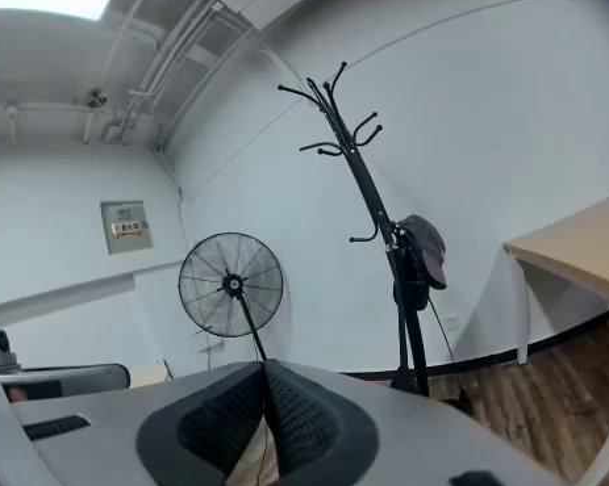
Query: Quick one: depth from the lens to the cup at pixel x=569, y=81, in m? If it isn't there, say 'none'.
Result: none
